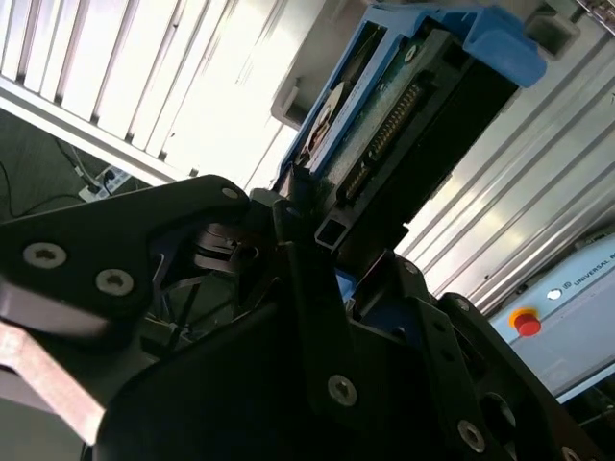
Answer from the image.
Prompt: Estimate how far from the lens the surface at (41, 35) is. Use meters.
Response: About 0.376 meters.

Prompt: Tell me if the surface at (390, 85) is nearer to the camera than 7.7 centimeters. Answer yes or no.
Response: no

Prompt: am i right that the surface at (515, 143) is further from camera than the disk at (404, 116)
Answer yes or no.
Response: yes

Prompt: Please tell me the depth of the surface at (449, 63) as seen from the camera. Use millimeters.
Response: About 98 millimeters from the camera.

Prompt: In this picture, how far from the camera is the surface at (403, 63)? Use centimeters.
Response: Depth: 11.8 centimeters.

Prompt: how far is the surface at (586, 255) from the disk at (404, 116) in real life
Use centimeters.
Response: Straight line: 46.2 centimeters.

